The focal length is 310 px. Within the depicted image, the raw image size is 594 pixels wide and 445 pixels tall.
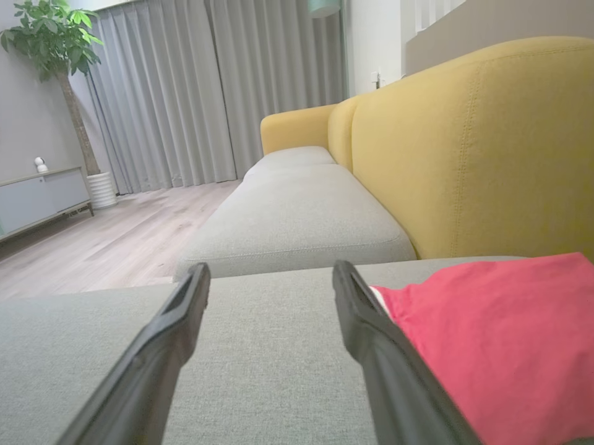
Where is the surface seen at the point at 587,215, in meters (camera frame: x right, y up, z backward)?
(0.503, 0.012, -0.561)

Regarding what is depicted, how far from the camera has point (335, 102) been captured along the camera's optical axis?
12.140 ft

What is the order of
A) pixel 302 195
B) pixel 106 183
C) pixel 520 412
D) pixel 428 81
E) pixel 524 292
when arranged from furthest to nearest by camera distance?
pixel 106 183 → pixel 302 195 → pixel 428 81 → pixel 524 292 → pixel 520 412

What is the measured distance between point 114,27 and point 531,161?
14.121 ft

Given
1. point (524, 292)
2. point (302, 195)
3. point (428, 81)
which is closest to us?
point (524, 292)

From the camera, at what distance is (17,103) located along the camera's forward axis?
2.534m

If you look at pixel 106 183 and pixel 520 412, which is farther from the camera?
pixel 106 183

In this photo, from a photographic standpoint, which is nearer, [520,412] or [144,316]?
[520,412]

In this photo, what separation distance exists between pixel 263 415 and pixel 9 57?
377.1cm

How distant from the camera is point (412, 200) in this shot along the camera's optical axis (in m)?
0.733

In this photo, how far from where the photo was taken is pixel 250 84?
11.896 feet

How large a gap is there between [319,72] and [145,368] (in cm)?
394.7

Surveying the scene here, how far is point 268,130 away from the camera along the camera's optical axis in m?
2.936

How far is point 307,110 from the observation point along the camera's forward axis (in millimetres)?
2893

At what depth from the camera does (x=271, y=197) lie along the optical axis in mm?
1022

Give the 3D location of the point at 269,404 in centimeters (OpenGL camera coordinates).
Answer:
(-2.2, -14.9, -23.7)

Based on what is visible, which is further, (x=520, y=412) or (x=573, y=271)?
(x=573, y=271)

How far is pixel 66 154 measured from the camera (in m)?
3.080

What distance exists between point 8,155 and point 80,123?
925 millimetres

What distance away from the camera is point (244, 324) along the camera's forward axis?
0.341 m

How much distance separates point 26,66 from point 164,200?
1.759 metres

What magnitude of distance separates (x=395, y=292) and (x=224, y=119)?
3.787 meters

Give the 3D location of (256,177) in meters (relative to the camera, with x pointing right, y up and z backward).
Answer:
(-0.205, 0.224, -1.538)
